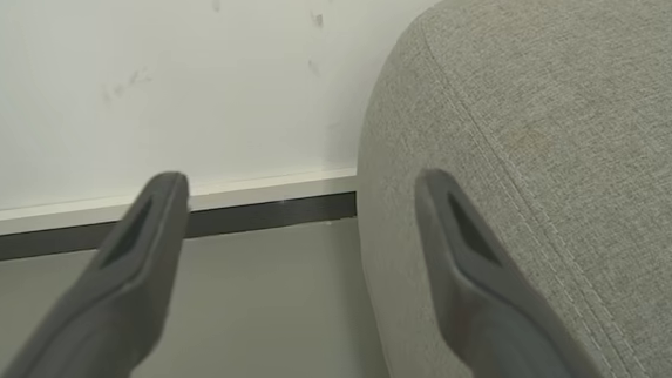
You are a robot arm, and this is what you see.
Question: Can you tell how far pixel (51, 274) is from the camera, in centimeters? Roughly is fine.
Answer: 64

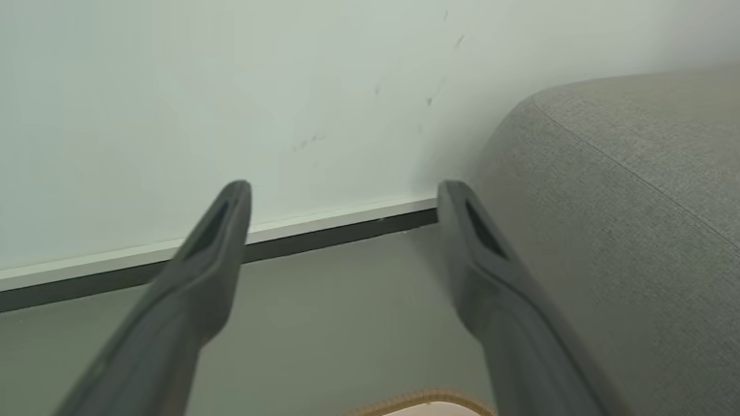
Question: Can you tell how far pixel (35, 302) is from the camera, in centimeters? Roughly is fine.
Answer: 64

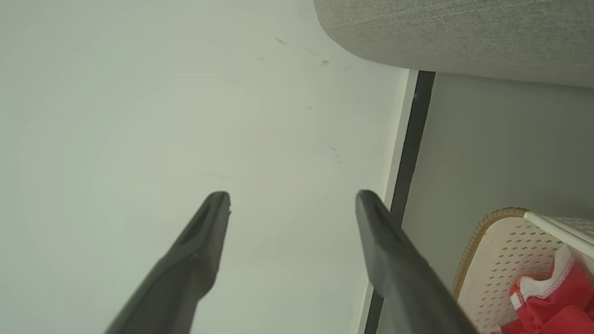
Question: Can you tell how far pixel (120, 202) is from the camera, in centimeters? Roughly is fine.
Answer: 67

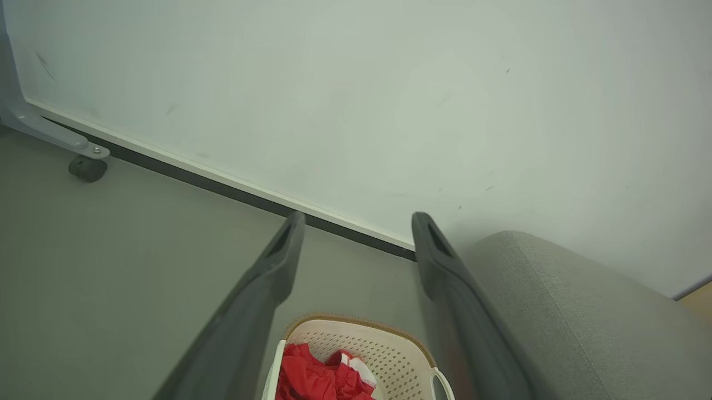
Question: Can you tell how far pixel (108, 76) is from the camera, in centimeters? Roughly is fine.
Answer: 56

